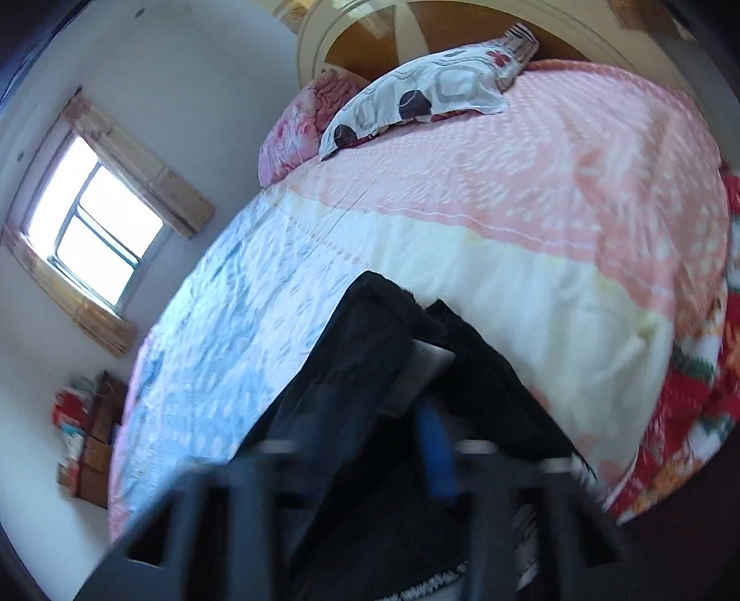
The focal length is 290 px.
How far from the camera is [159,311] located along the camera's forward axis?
6.473ft

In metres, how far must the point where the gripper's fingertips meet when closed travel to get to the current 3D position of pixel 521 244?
0.116

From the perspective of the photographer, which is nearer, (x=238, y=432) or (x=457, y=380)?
(x=457, y=380)

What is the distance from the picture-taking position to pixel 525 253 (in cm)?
13.8

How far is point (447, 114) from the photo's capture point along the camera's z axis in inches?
15.76

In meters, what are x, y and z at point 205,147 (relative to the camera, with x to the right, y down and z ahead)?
(-1.296, -1.322, 1.630)

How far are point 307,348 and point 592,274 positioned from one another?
22.9cm

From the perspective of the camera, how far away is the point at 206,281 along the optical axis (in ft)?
2.825

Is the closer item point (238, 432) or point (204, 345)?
point (238, 432)

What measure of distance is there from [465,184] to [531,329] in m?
0.172

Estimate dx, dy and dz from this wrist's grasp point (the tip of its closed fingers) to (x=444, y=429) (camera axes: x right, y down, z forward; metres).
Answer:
(0.021, -0.002, -0.048)

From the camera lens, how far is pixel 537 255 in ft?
0.427

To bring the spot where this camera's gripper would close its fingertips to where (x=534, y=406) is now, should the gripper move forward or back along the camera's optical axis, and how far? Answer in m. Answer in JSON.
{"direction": "back", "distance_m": 0.038}

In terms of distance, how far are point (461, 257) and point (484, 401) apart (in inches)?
4.02

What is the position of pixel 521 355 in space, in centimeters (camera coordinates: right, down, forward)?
(6.3, 1.6, 10.9)

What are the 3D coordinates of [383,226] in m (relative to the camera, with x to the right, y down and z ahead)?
(0.011, -0.098, 0.292)

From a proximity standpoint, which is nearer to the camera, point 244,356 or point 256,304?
point 244,356

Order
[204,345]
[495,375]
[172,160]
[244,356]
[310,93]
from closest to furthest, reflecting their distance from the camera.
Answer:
[495,375] → [244,356] → [204,345] → [310,93] → [172,160]

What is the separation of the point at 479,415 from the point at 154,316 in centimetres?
270.5

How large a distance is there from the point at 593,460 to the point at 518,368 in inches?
2.03

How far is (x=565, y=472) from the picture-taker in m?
0.056

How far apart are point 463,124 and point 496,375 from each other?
16.01 inches

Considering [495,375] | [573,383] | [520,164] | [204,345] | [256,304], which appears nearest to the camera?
[573,383]

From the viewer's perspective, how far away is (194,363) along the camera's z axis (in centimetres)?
51.1

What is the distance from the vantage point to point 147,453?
48.3 centimetres

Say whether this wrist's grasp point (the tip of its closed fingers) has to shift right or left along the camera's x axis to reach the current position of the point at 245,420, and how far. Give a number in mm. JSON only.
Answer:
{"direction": "left", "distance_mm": 144}

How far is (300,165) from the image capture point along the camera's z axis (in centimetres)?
94.8
